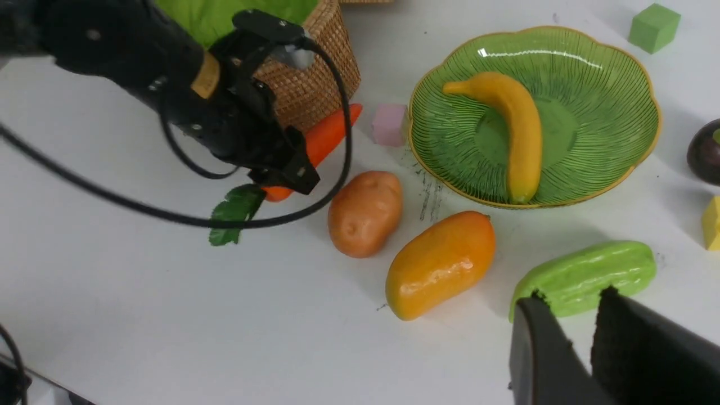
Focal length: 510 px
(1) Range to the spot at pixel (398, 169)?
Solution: 57.6 centimetres
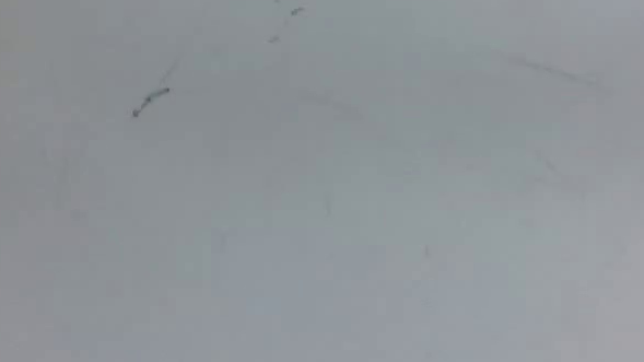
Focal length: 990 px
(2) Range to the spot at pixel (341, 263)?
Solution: 33.0 centimetres
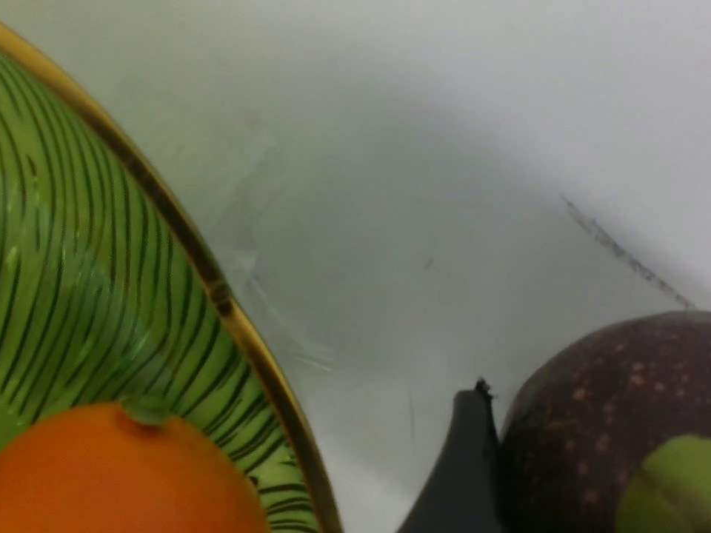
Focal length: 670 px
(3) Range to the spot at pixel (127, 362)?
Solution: 14.7 centimetres
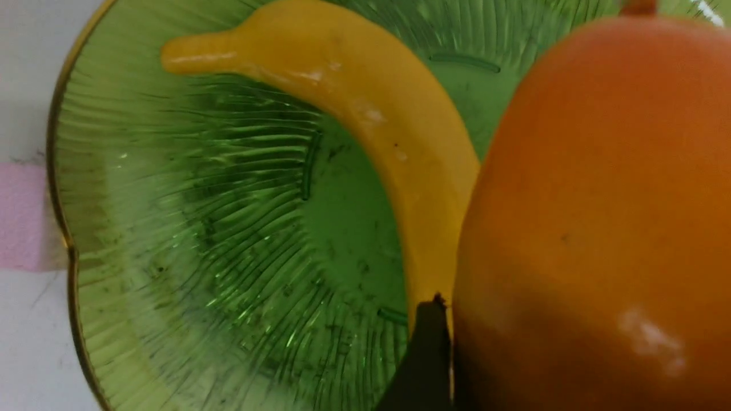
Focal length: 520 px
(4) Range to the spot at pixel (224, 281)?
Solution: 19.7 centimetres
